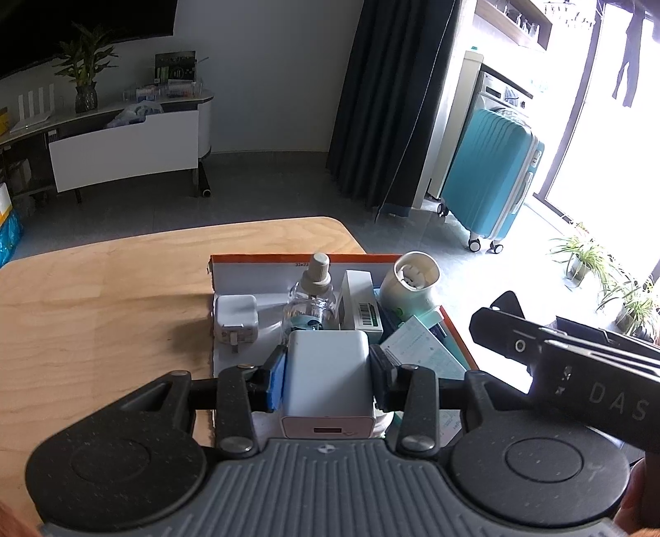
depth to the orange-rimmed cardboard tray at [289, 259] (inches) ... 12.7
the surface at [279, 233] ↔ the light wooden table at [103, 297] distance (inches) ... 10.1
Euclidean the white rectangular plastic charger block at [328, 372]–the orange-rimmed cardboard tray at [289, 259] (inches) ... 8.3
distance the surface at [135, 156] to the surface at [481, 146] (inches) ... 56.6
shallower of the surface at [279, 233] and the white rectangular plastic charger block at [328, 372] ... white rectangular plastic charger block at [328, 372]
